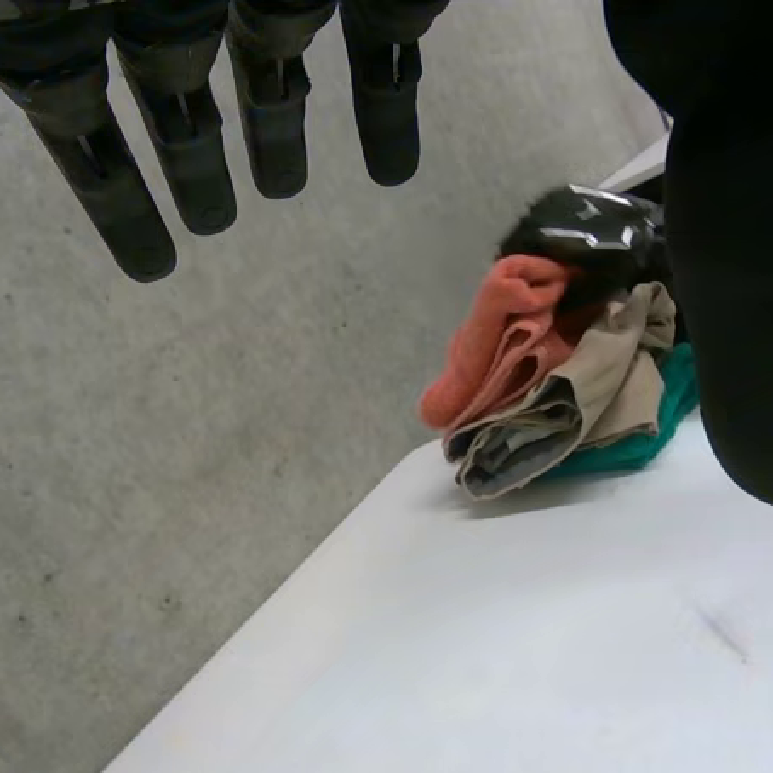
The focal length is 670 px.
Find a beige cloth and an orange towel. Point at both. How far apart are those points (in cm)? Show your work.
Beige cloth: at (595, 400), depth ~ 53.9 cm
Orange towel: at (511, 341), depth ~ 58.3 cm
Difference across the image ~ 8.0 cm
Depth difference = 58.3 - 53.9 = 4.4 cm
Total distance = sqrt(difference across the image**2 + depth difference**2) = sqrt(8.0**2 + 4.4**2) = 9.1 cm
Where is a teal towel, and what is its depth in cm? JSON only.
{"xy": [629, 455], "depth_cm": 58.5}
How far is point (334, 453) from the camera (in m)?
0.883
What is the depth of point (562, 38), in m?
1.871
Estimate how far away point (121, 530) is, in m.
0.652
